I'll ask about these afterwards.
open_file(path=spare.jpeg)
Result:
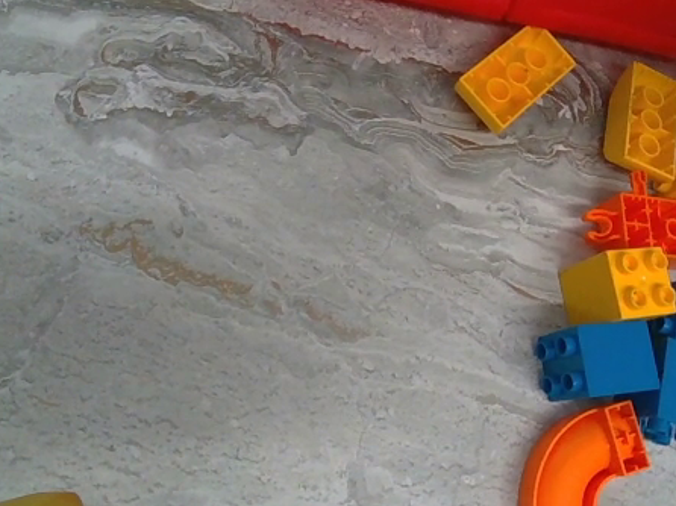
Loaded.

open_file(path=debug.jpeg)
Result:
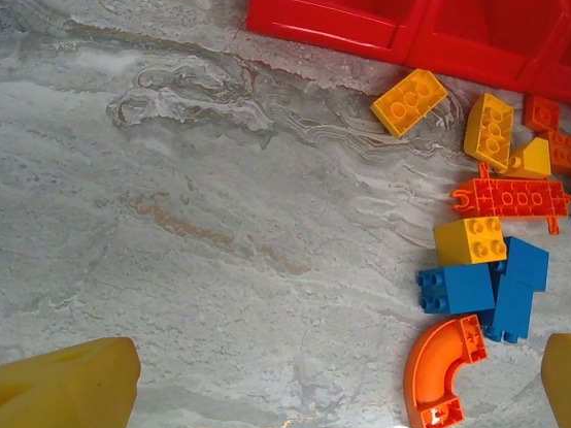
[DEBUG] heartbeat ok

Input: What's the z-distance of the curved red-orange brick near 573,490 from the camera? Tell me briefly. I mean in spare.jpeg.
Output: The curved red-orange brick near 573,490 sits about 26.4 centimeters away.
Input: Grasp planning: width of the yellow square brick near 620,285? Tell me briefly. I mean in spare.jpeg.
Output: Around 3.2 centimeters across.
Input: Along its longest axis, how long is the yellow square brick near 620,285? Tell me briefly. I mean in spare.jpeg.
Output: Roughly 4.9 centimeters at its longest.
